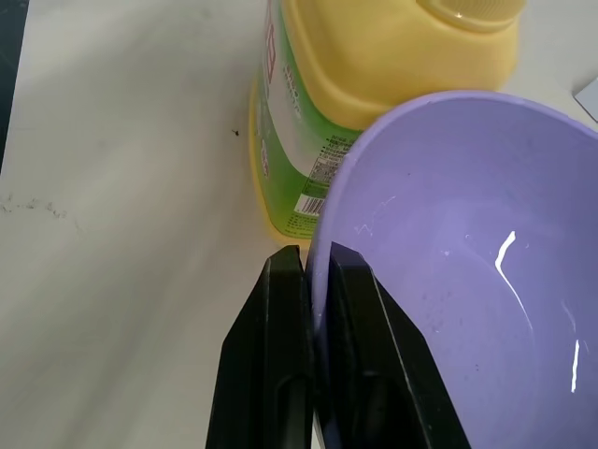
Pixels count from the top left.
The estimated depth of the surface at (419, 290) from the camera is 130 mm.
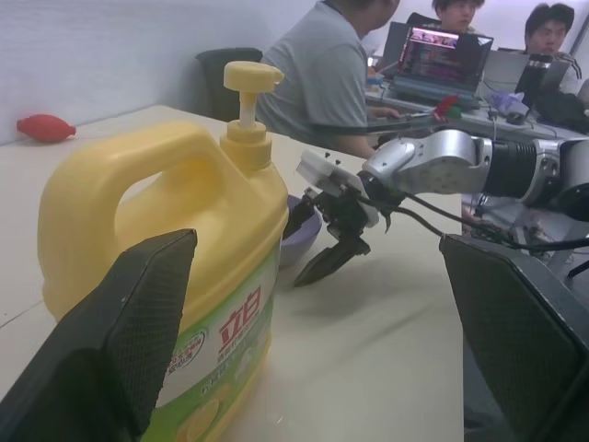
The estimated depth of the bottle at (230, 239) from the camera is 165 mm.
